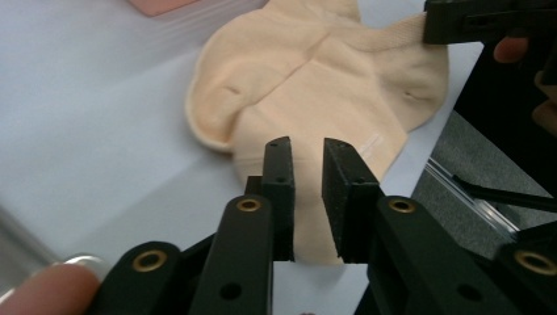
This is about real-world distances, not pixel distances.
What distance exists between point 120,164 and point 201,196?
3.8 cm

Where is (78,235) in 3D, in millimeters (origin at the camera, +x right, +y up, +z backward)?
(-75, -29, -106)

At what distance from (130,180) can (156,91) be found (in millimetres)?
52

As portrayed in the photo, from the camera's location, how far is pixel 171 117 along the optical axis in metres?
0.145

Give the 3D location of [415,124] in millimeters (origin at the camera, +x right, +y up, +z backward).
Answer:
(99, 24, -206)

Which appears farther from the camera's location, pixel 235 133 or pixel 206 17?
pixel 206 17

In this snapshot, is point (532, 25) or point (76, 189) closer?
point (76, 189)

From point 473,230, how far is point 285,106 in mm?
1317

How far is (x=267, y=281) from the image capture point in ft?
0.163

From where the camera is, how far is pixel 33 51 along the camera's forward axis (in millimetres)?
137

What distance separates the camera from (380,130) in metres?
0.182

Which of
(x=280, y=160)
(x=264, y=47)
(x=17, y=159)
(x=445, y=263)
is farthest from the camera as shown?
(x=264, y=47)

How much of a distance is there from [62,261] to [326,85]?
0.516ft

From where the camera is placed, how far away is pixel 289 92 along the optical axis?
0.168m

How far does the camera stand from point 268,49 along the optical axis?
0.602 feet

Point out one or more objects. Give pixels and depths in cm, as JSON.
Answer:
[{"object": "socks", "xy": [309, 72], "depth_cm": 18.2}]

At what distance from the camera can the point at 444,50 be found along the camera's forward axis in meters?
0.187

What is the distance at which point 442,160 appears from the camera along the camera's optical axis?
4.166 feet
